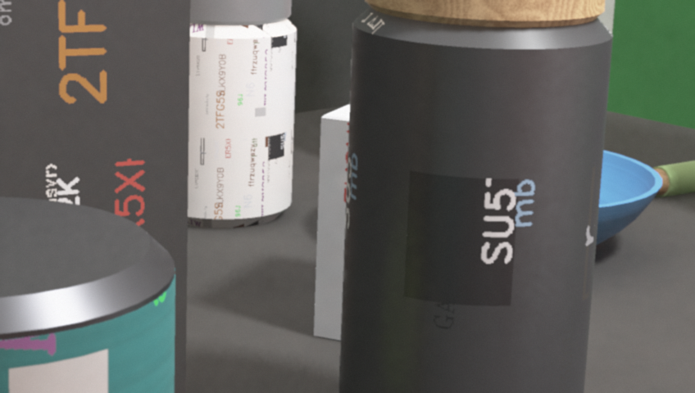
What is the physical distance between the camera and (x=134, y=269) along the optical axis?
239 millimetres

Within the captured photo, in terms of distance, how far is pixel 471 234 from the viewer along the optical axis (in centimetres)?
41.5

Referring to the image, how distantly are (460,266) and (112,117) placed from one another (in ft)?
0.339

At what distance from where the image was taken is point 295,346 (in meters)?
0.560

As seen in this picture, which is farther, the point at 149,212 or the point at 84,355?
the point at 149,212

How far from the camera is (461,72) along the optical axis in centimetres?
40.4

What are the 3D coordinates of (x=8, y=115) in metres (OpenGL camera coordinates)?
(-0.090, 0.022, -0.412)

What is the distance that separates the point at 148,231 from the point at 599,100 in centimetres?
13.1

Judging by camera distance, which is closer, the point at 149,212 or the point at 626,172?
the point at 149,212

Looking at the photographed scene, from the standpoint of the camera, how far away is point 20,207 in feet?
0.885

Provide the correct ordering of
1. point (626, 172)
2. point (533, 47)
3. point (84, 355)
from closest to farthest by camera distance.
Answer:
point (84, 355) < point (533, 47) < point (626, 172)

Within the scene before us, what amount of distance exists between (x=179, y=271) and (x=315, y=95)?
1.992 ft

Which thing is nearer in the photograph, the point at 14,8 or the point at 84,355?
the point at 84,355

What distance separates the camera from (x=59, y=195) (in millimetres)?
424

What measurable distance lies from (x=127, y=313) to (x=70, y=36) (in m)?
0.195

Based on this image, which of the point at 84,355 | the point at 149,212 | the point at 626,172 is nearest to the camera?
the point at 84,355

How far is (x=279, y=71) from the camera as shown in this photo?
0.697 metres

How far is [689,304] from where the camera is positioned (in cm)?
62.4

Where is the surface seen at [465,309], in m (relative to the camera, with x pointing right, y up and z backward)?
(0.032, -0.031, -0.420)

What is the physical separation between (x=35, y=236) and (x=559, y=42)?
0.193 m

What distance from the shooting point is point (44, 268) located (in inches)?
9.31

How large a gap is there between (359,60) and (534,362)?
0.096m

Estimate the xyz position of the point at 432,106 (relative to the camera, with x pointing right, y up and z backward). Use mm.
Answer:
(22, 24, -409)
